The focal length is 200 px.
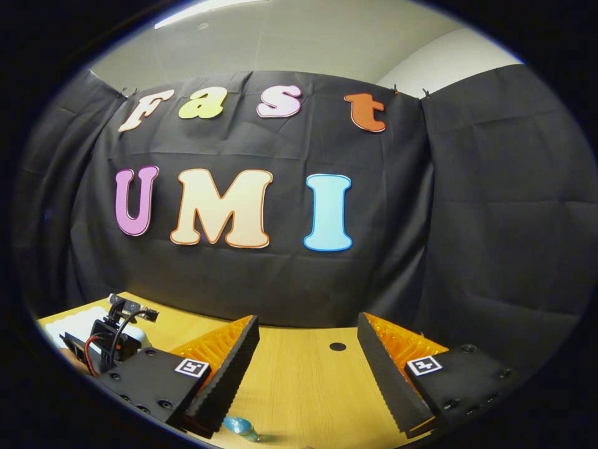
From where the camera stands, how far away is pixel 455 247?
619 mm

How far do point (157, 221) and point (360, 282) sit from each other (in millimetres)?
835

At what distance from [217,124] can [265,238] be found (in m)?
0.588

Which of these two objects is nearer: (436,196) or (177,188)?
(177,188)

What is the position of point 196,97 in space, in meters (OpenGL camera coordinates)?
(-0.522, 0.720, -0.700)

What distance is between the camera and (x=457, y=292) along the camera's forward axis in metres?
0.563

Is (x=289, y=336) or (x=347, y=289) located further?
(x=347, y=289)

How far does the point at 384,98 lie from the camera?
796 millimetres

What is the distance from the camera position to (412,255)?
770 millimetres

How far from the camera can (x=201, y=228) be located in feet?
2.151

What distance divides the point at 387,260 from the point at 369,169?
42.7 centimetres

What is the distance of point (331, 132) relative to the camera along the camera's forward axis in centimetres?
75.4

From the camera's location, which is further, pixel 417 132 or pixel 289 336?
pixel 417 132

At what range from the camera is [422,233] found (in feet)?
2.508

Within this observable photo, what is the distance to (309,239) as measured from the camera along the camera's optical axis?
70.7cm

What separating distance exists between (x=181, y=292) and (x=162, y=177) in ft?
1.682

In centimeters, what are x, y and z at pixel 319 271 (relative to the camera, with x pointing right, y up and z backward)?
(7.5, -19.3, -70.1)
